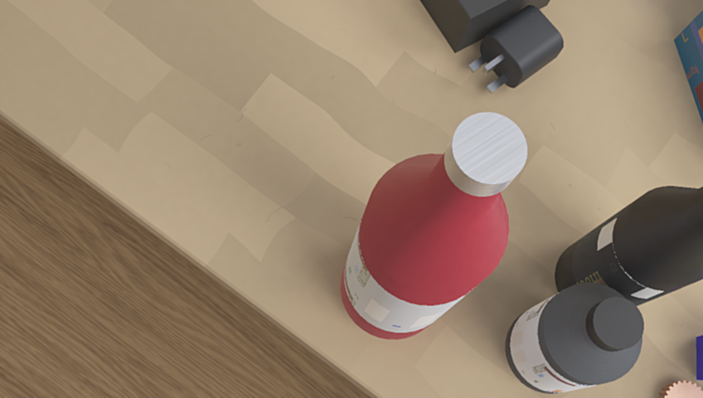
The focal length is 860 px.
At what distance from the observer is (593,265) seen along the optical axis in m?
0.561

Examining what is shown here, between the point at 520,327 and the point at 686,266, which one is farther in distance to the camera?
the point at 520,327

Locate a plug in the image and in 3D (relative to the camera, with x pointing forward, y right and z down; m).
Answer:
(518, 48), at (0.645, 0.126, -0.113)

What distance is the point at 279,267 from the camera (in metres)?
0.623

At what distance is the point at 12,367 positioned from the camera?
4.103 ft

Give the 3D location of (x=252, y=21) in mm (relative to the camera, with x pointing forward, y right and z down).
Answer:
(676, -78, -139)

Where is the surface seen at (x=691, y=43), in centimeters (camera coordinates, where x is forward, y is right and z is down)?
(67.6, 26.8, -12.3)

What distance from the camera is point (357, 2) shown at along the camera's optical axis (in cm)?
68.8

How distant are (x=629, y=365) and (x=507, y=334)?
11.2 centimetres

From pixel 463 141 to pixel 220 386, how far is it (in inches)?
39.59

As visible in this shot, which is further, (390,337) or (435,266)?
(390,337)

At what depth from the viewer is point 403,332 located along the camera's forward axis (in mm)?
574

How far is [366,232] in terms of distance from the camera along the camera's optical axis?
44.2 cm

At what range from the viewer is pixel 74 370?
4.123 ft

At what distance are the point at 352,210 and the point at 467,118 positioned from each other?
1.001ft

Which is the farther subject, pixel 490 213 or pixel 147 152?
pixel 147 152

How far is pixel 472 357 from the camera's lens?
616 millimetres

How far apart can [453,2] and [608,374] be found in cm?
29.1
